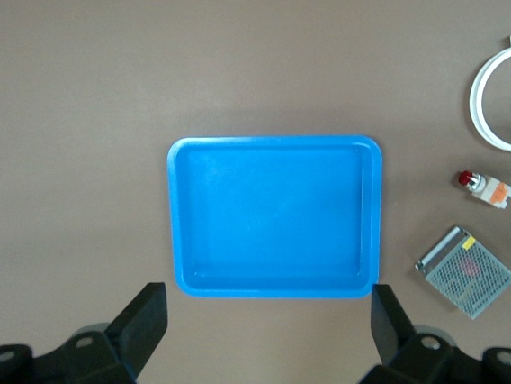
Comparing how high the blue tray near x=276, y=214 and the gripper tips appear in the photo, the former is higher.
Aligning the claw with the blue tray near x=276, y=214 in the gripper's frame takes 1.4 cm left and 4.6 cm down.
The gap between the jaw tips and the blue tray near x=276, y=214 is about 41.8 cm.
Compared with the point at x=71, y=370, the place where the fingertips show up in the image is higher.
